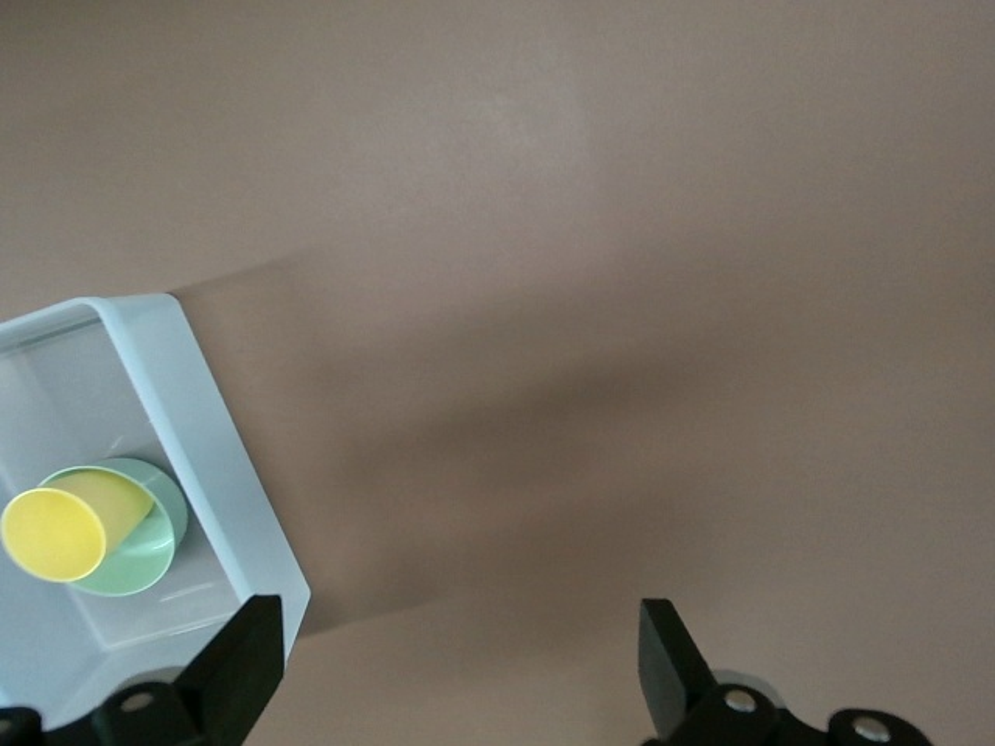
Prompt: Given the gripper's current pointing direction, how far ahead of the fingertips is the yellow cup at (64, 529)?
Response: 0.281 m.

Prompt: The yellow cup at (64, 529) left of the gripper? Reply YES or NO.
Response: YES.

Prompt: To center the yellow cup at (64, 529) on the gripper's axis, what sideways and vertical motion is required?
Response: 0.322 m left, 0.076 m down.

